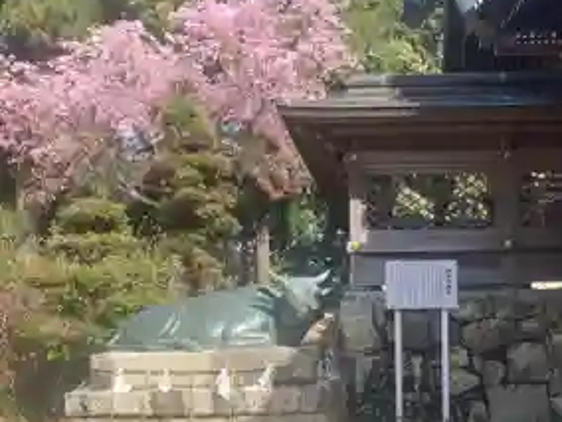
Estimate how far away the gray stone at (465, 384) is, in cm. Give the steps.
Endpoints: (450, 382), (480, 382)
True size ≈ 23.8 cm
Size in pixels = 480 − 450 = 30 px
Focal length ≈ 990 px
Distance from the camera = focal length × true size ÷ size in pixels = 990 × 23.8 ÷ 30 = 785.4 cm
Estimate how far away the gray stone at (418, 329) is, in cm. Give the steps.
Endpoints: (420, 312), (420, 352)
True size ≈ 32.6 cm
Size in pixels = 352 − 312 = 40 px
Distance from the camera = focal length × true size ÷ size in pixels = 990 × 32.6 ÷ 40 = 806.9 cm
